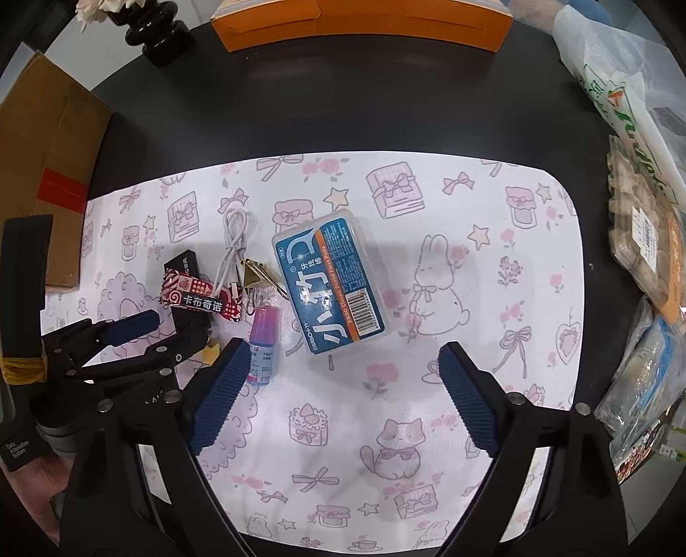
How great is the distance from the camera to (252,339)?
0.18 m

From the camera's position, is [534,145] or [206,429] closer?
[206,429]

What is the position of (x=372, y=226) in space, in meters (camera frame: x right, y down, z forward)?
(0.017, -0.037, 0.193)

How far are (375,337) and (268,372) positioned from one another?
8.1 centimetres

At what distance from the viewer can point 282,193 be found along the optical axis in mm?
198

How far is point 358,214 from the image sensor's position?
194 mm

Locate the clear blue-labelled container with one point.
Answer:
[330, 278]

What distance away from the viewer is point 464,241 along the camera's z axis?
19.2 cm

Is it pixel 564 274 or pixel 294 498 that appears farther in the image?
pixel 564 274

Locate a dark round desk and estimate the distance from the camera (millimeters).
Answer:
(343, 120), 209 millimeters

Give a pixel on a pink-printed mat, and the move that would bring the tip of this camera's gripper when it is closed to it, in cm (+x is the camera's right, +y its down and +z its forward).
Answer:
(493, 265), offset (11.3, -4.6, 6.0)

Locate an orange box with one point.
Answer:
(364,21)

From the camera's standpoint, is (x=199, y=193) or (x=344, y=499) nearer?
(x=344, y=499)

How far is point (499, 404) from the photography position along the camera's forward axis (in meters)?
0.07

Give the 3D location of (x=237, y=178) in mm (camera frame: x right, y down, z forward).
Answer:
(-96, -85, 200)

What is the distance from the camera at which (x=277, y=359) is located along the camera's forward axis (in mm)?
179

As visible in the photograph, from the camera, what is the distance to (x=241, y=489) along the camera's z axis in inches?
6.30

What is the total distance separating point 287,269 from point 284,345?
0.06 m

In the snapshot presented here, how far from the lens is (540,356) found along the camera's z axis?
178mm

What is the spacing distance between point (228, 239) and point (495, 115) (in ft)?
0.94
